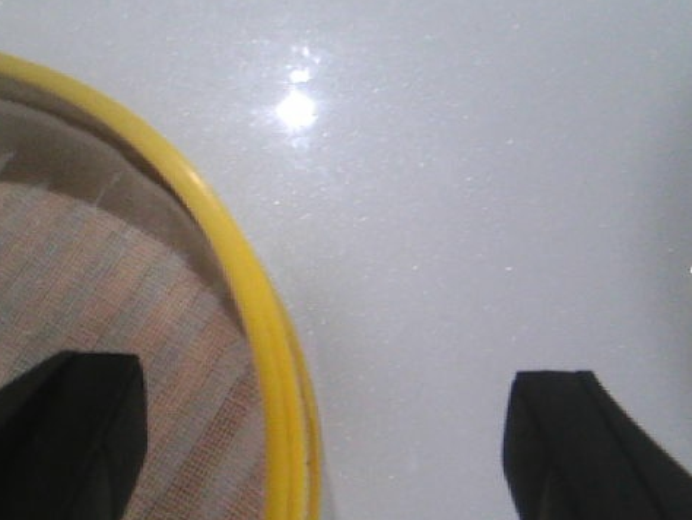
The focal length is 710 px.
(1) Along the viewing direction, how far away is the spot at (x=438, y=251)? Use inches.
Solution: 9.1 in
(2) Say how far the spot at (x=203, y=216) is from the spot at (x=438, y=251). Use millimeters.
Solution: 89 mm
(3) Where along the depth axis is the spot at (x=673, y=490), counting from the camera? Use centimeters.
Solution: 8.2 cm
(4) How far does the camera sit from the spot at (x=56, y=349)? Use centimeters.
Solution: 20.4 cm
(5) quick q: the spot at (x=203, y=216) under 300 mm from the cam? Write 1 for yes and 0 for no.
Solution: 1
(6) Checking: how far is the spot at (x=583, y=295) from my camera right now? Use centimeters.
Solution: 22.6 cm
